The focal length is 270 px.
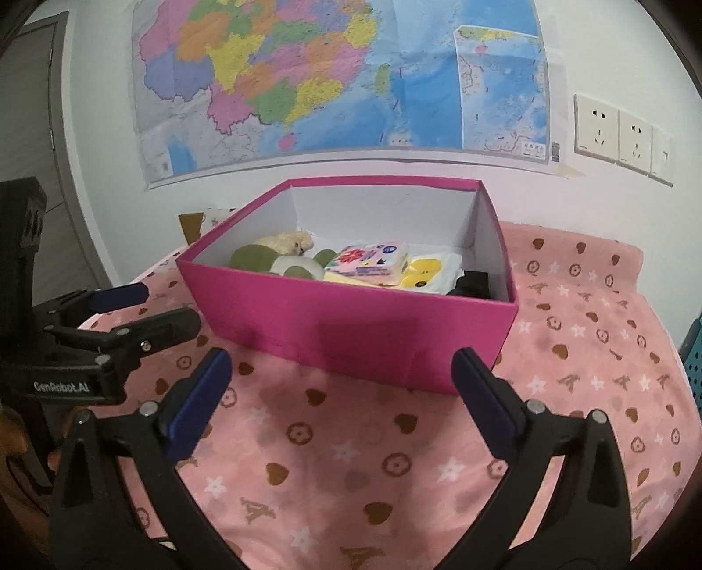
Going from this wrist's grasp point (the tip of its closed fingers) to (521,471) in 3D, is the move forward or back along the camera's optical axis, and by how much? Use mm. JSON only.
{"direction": "back", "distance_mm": 89}

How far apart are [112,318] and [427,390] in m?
0.47

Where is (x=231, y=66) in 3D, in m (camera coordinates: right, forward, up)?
(-0.197, 0.350, 0.377)

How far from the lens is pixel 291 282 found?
18.2cm

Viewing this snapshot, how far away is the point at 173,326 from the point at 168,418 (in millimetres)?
73

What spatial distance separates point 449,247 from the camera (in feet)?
1.23

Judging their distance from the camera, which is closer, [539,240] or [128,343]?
[128,343]

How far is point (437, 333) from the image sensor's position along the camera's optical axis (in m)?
0.16

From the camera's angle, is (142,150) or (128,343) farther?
(142,150)

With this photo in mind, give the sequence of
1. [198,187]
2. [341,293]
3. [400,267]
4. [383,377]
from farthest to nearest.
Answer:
[198,187] > [400,267] > [383,377] > [341,293]

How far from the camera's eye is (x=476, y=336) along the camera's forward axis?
0.15m

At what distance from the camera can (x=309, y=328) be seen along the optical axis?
20.6 centimetres

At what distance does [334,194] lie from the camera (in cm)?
39.4

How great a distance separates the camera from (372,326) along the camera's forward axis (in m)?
0.18

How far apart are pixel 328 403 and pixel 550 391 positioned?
0.20 metres

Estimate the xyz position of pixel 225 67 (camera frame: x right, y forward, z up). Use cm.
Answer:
(-21.2, 35.4, 38.4)

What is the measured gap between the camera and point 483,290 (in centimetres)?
20.0

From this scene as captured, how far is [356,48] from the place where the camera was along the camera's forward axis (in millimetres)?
282

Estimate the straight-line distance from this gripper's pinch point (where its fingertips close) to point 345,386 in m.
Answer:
0.11

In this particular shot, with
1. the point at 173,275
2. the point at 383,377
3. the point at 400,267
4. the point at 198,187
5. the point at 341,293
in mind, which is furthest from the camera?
the point at 198,187

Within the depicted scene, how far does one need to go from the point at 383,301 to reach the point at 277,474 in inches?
5.87

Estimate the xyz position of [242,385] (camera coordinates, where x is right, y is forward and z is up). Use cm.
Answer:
(-9.3, 22.8, -10.4)

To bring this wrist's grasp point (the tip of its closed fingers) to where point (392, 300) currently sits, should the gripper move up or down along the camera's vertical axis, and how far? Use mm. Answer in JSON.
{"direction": "up", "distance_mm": 21}

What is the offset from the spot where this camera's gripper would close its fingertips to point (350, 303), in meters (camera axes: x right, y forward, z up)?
(0.005, 0.044, 0.019)

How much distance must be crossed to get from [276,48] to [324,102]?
0.454ft

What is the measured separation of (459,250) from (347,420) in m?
0.28

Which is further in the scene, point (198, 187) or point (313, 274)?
point (198, 187)
